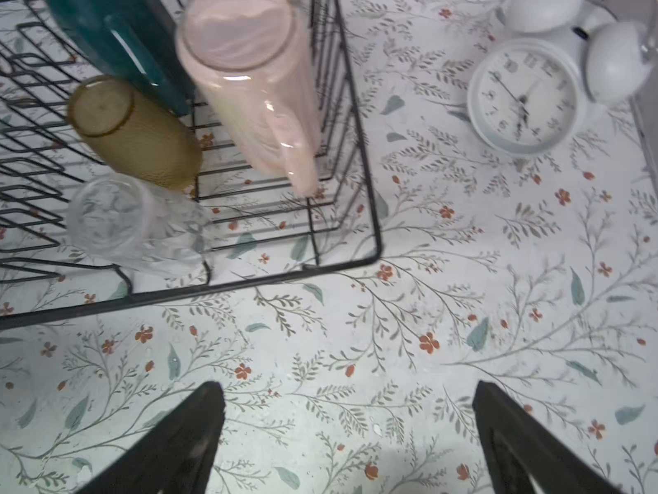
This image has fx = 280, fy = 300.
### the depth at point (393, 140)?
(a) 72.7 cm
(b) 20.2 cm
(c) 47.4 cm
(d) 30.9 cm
d

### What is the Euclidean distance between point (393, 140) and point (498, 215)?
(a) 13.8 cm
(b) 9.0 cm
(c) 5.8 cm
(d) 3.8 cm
a

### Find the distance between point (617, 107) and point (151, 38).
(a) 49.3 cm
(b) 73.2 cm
a

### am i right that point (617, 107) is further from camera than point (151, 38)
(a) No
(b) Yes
b

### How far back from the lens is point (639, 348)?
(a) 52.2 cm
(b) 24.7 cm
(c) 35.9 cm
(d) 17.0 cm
b

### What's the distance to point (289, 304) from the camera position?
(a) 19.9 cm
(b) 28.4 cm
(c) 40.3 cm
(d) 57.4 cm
b

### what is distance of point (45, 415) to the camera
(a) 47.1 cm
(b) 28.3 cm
b

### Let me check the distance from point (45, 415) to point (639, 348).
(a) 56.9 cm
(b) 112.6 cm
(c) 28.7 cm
a

